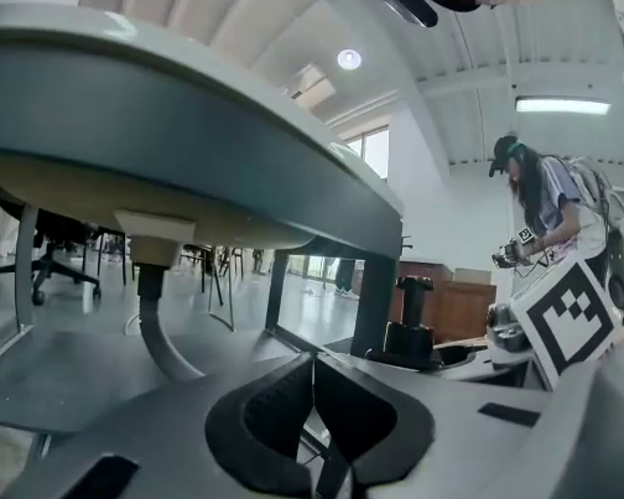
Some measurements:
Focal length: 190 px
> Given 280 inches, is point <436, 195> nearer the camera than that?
Yes.
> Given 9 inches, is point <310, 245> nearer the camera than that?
No.
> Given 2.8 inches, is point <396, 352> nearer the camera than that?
No.
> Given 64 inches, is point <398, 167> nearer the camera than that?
No.
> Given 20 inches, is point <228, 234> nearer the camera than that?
Yes.
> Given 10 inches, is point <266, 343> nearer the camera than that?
No.
